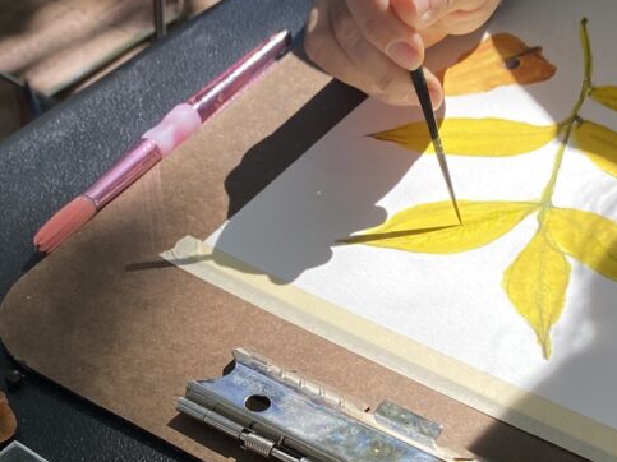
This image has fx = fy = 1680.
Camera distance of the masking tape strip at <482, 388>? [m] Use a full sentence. Along the camera's viewing axis, the masking tape strip at <482, 388> is 0.58 m out.
